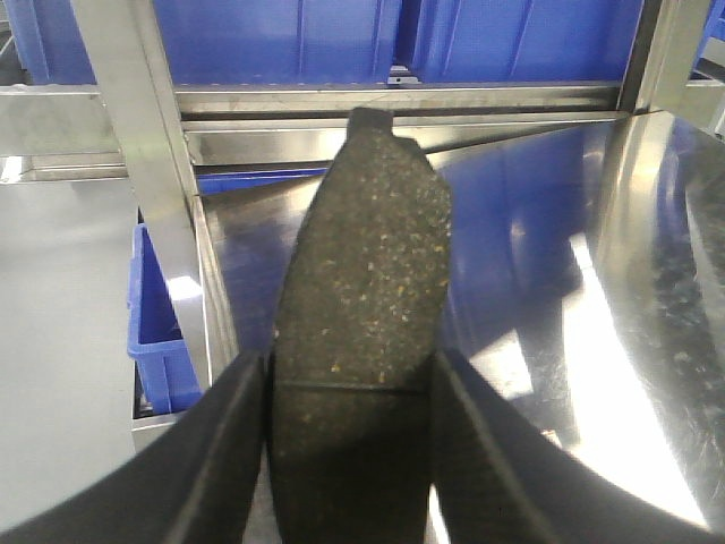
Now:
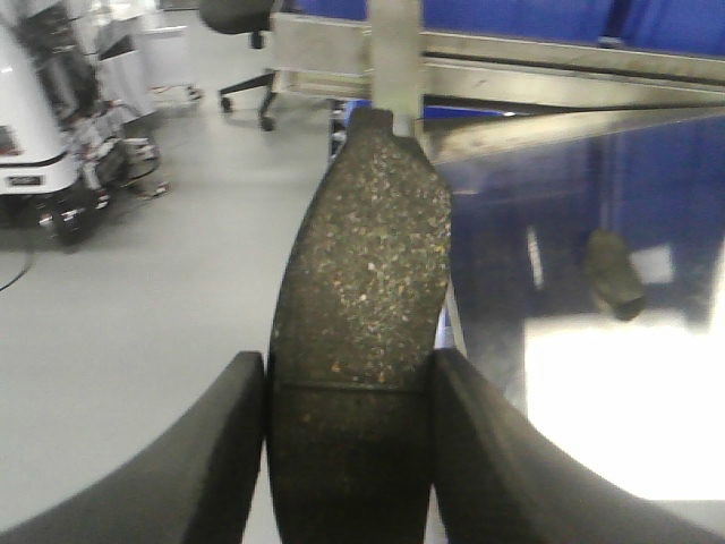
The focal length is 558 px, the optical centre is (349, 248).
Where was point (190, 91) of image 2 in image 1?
out of view
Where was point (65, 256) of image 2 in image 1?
out of view
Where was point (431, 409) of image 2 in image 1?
on the gripper
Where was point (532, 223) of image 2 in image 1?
hidden
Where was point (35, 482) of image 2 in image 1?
out of view
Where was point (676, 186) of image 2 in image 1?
[485, 250]
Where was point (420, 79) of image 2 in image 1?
[189, 150]
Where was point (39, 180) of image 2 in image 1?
out of view
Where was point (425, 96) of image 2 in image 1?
[195, 169]
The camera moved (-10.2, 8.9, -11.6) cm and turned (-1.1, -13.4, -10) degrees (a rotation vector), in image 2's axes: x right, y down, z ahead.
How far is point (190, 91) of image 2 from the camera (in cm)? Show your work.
In image 1: out of view, so can't triangulate
Estimated depth ~ 307.6 cm
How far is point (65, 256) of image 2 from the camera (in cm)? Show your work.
In image 1: out of view, so can't triangulate
Estimated depth ~ 194.3 cm
